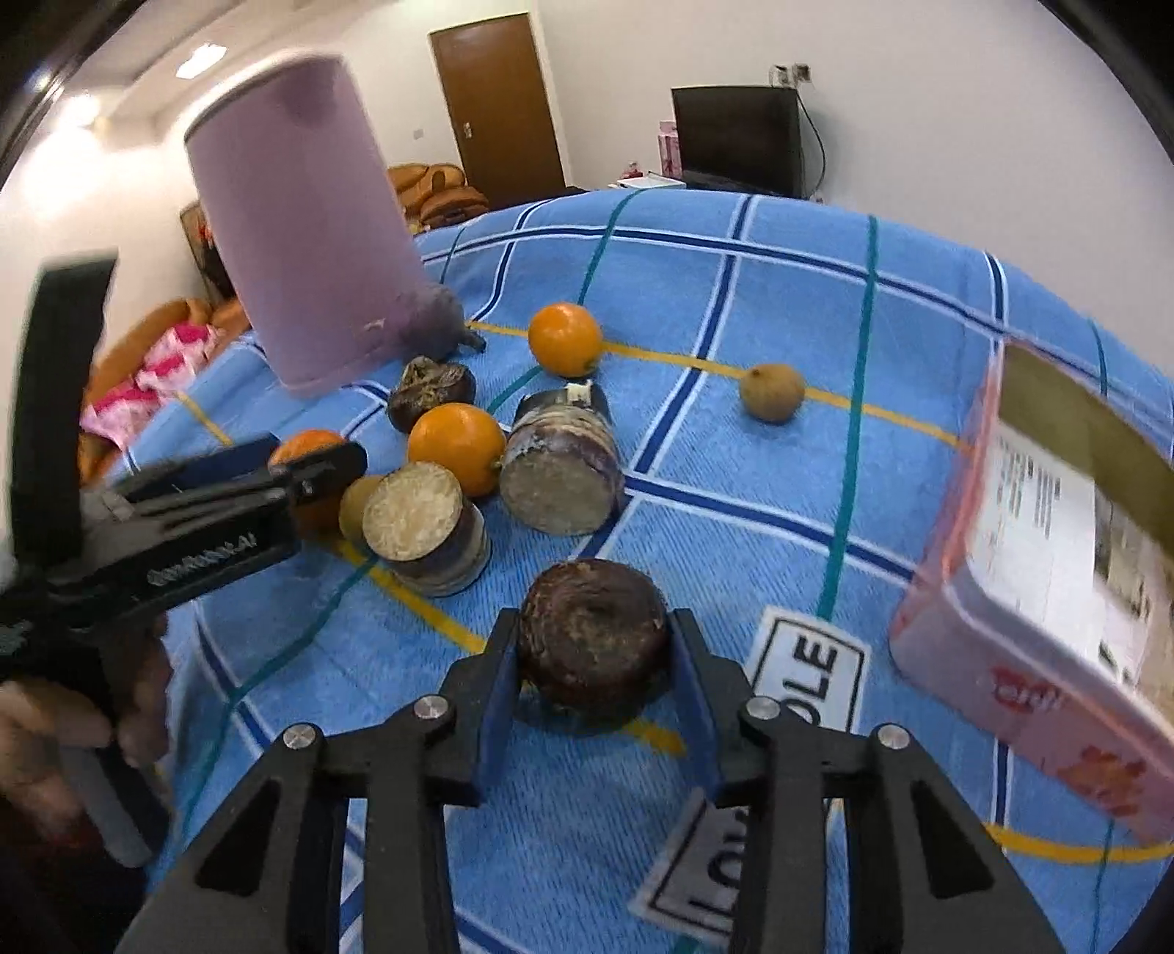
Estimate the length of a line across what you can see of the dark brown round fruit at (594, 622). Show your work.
Real size ≈ 3.8 cm
Edge pixels: (588, 711), (600, 559)
Apparent size = √((600 - 588)² + (711 - 559)²) = 152 px
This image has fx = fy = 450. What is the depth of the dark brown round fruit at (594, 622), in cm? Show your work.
Depth = focal length · real size / apparent size = 450 · 3.8 / 152 = 11.2 cm
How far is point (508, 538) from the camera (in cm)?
15.8
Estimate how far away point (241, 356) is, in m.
0.30
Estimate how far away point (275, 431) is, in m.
0.24
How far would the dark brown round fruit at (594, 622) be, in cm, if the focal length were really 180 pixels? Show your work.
Depth = focal length · real size / apparent size = 180 · 3.8 / 152 = 4.5 cm
